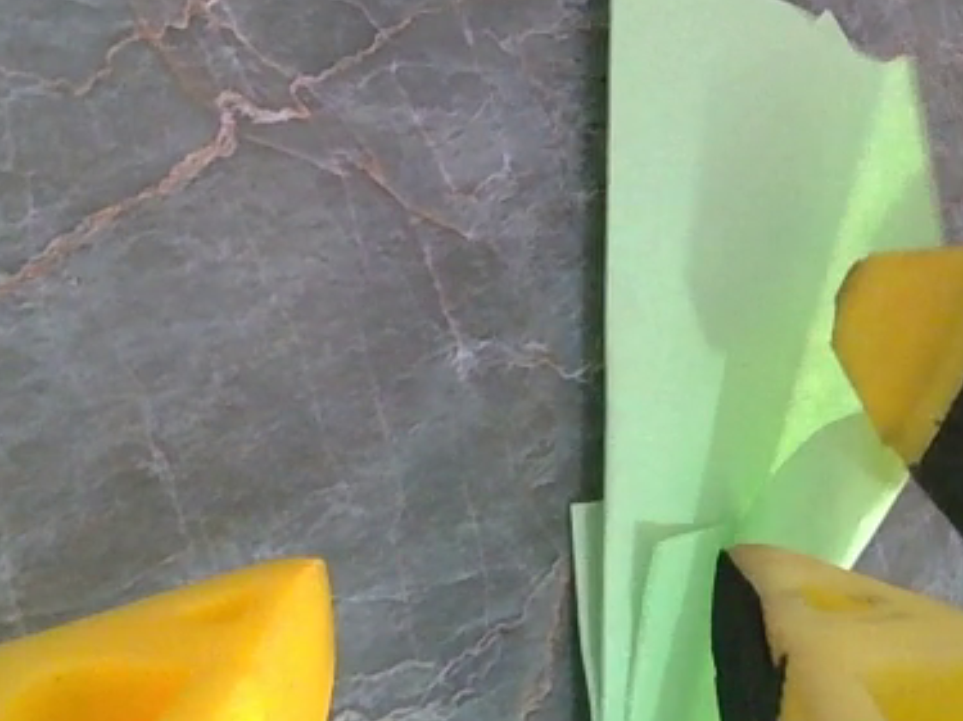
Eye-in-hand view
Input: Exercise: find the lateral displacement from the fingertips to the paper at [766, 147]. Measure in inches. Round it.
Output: 2 in right.
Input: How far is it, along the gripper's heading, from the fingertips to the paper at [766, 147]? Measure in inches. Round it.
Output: 5 in.
